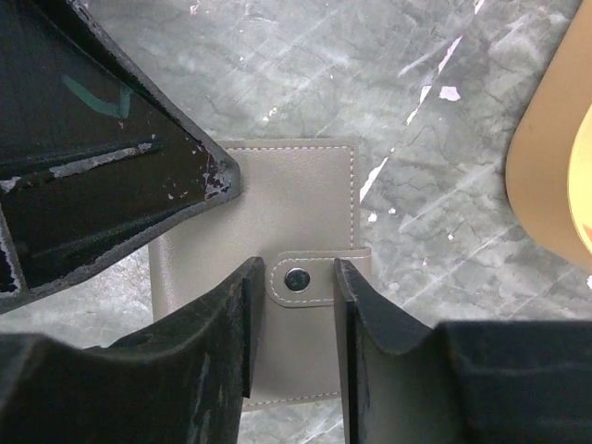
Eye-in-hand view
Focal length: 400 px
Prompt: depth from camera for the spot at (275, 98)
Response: Seen from the camera, the spot at (275, 98) lies at a depth of 15.7 cm.

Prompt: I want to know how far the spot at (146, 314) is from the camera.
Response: The range from the camera to the spot at (146, 314) is 16.4 cm.

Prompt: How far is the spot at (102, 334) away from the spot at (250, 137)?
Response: A string stretched from the spot at (102, 334) to the spot at (250, 137) would measure 9.8 cm.

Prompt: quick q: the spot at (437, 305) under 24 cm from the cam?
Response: yes

